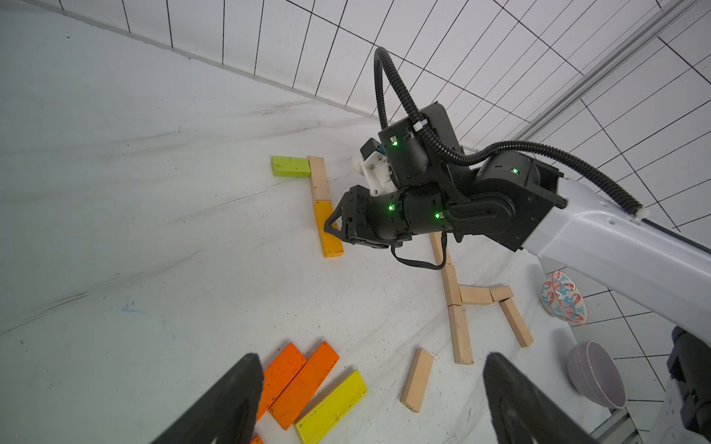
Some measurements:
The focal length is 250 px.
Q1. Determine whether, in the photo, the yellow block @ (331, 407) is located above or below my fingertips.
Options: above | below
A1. below

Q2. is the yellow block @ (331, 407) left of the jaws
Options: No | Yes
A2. Yes

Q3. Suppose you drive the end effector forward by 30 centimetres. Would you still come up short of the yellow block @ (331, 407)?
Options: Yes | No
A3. No

